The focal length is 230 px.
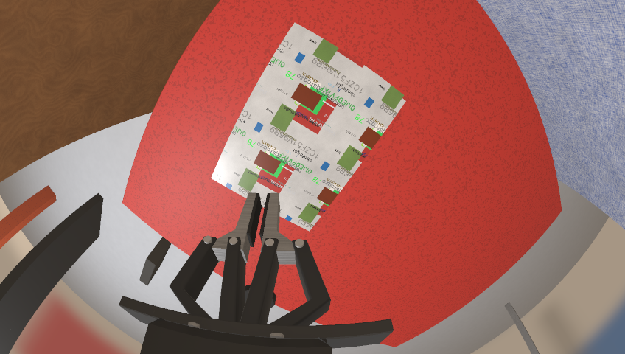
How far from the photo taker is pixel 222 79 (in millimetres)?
317

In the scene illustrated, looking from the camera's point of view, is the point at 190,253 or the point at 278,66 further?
the point at 190,253

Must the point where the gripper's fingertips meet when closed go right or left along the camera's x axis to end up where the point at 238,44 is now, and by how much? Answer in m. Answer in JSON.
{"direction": "left", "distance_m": 0.080}

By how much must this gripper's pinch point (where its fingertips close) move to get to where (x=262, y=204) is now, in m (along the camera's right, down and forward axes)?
(-0.058, 0.035, 0.256)

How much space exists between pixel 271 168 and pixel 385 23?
29.7 centimetres

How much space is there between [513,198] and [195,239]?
0.756 m

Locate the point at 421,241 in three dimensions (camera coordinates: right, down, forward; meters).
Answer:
(0.239, 0.141, 0.447)

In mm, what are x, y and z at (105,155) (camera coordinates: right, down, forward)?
(-1304, -132, 1015)

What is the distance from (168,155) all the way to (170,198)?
0.096m

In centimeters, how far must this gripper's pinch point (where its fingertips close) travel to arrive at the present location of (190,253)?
43.9

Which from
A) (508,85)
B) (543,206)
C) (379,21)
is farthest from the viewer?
(543,206)

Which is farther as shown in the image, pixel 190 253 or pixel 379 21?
pixel 190 253

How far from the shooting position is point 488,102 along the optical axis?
32.1 centimetres

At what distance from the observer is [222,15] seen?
0.895 ft

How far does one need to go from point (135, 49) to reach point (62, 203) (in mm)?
2080

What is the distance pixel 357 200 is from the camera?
0.403m

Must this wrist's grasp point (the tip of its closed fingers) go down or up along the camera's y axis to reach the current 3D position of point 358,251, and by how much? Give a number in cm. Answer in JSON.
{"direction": "down", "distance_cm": 13.9}

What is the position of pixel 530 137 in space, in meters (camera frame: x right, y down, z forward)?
(0.490, -0.089, 0.343)

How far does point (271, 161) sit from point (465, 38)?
0.400m

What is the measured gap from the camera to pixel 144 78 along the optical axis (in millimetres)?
562

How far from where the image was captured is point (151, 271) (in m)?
1.075

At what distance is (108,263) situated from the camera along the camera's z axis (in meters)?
1.448

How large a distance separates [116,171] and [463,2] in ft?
5.623

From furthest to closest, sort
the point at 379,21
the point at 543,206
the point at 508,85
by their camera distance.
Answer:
the point at 543,206
the point at 508,85
the point at 379,21

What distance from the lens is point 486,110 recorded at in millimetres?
328

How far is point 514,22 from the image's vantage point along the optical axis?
27.1 cm

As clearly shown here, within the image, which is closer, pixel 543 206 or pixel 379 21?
pixel 379 21
